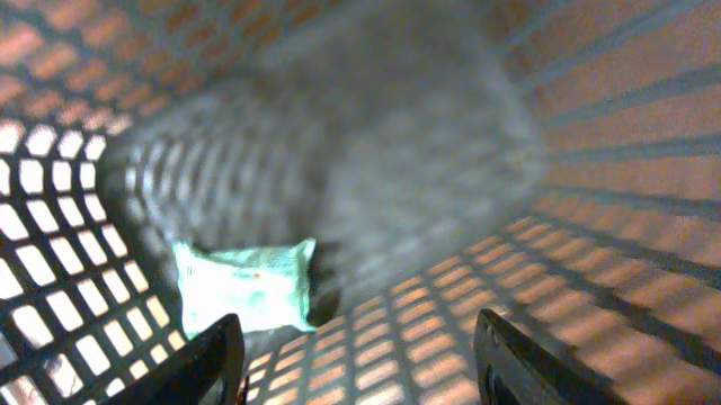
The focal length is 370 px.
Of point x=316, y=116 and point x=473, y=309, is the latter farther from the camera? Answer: no
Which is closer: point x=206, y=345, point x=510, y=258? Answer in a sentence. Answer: Point x=206, y=345 sits closer.
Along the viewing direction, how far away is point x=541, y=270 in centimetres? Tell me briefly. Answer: Around 23.5 cm.
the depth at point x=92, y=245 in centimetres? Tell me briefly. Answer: About 28.8 cm from the camera.
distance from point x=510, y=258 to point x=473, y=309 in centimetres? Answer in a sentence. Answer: They're about 5.5 cm apart.
